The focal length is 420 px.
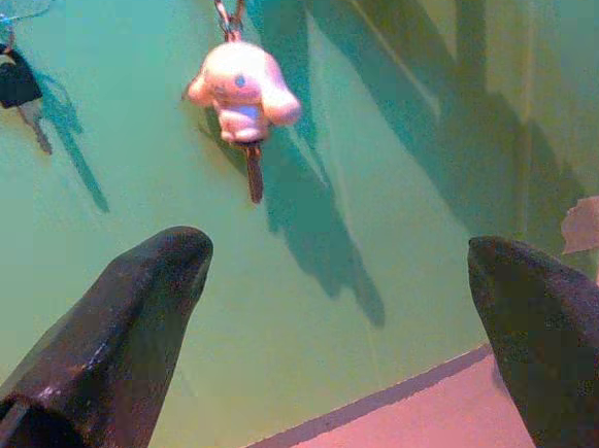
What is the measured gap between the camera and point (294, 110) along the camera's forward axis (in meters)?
0.163

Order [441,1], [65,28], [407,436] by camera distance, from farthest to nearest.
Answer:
1. [407,436]
2. [441,1]
3. [65,28]

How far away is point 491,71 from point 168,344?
218 millimetres

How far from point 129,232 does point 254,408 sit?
0.522ft

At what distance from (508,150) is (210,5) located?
184 millimetres

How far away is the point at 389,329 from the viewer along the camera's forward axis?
11.56 inches

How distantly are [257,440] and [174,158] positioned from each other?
0.738 ft

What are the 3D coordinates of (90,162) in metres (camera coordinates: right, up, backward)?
(-0.096, 0.028, -0.192)

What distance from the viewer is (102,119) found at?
0.185 metres

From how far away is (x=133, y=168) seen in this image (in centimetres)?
19.8

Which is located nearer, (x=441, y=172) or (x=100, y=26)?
(x=100, y=26)

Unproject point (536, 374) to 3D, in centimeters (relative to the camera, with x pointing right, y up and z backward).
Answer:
(4.3, -2.7, -7.6)

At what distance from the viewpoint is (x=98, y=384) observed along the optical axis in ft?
0.194

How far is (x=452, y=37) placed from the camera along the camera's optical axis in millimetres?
208

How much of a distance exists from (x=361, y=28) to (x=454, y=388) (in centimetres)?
31.1

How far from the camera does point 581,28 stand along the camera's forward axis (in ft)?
0.734

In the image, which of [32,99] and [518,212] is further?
[518,212]

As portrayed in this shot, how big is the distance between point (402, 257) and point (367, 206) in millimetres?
48

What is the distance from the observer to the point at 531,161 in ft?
0.839

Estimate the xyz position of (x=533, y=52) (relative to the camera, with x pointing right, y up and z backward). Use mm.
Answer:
(126, 93, -223)

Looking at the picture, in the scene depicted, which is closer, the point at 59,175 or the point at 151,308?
the point at 151,308

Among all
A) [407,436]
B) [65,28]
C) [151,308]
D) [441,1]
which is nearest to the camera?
[151,308]

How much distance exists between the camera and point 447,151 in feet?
0.781
